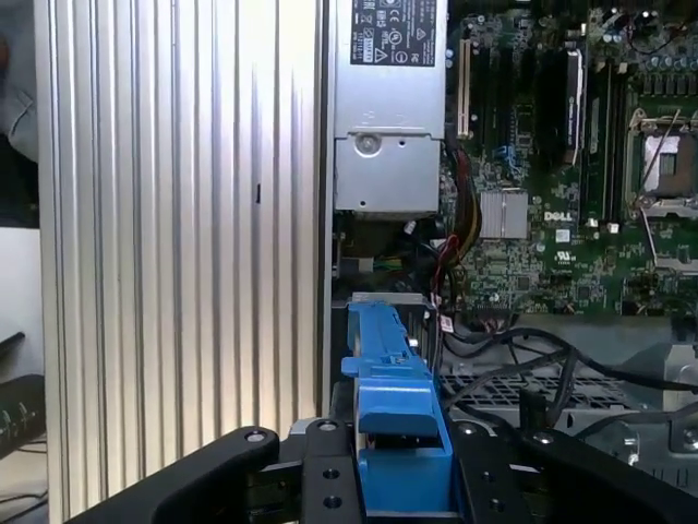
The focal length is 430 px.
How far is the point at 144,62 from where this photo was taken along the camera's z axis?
16.98 inches

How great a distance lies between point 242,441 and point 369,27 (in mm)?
250

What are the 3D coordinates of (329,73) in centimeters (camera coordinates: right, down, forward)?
(-1.1, -11.9, 26.3)

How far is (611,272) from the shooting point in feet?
1.363

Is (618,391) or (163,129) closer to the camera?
(618,391)

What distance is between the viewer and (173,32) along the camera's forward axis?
1.399ft

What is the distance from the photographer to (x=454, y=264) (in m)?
0.362

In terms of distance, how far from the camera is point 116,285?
46.0cm

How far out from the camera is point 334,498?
0.081 metres

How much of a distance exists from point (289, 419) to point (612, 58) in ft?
1.533

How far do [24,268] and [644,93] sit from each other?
740mm

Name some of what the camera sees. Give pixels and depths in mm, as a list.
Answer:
- blue carrier (392,399): 109 mm

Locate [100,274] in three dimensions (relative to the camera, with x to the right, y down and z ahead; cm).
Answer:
(-26.8, 0.7, 46.3)

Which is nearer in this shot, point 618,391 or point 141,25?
point 618,391

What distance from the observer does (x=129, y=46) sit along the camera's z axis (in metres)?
0.430

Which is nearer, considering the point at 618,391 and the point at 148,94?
the point at 618,391

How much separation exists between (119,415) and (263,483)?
0.431m

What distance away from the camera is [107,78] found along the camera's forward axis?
0.434 meters
